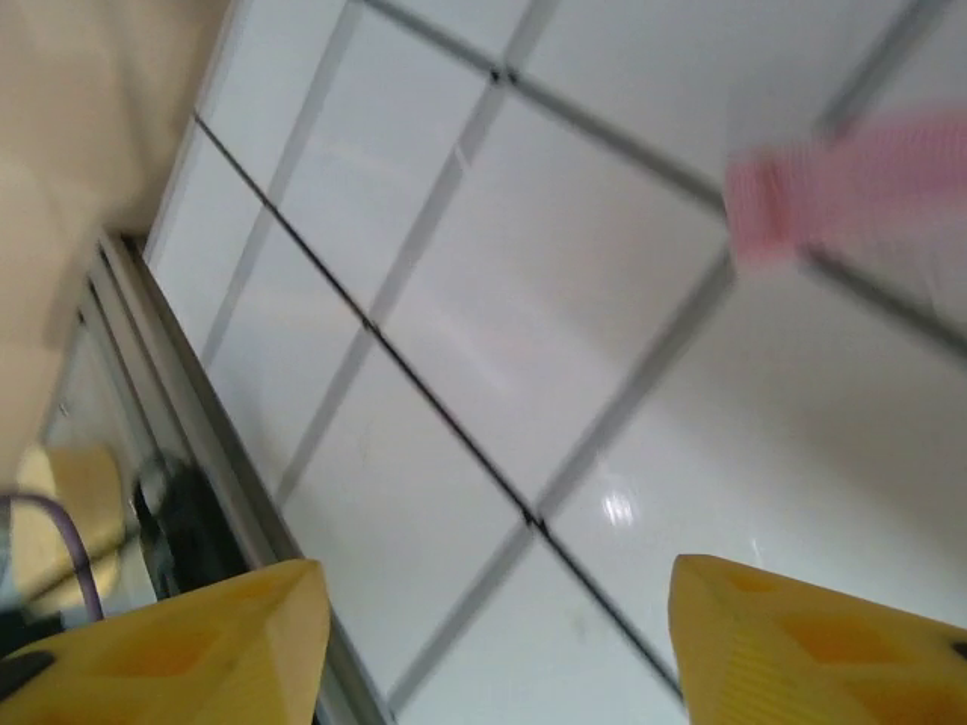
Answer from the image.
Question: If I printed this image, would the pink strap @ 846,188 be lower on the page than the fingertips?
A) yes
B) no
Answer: B

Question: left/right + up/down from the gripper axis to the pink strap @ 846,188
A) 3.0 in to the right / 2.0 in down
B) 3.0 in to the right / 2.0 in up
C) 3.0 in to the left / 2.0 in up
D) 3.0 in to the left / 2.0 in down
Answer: B

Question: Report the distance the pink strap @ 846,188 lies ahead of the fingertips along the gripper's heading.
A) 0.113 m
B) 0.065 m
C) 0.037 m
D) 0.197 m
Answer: B

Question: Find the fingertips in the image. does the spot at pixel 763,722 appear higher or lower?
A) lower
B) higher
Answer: A

